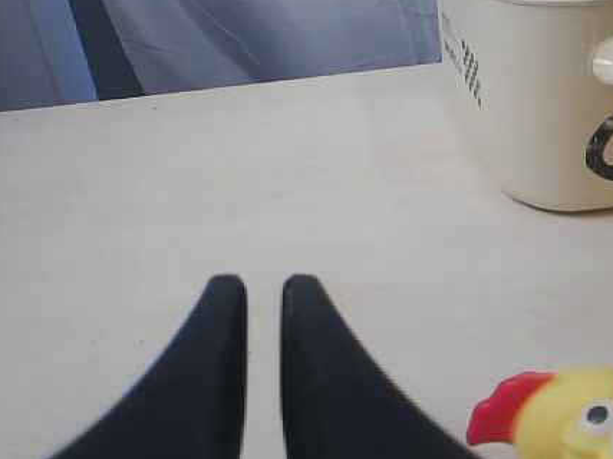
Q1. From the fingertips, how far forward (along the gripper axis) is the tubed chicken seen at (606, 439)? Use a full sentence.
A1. In the gripper's forward direction, the gap from the tips to the tubed chicken seen at (606, 439) measures 8.3 centimetres.

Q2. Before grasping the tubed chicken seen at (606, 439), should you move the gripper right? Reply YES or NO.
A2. YES

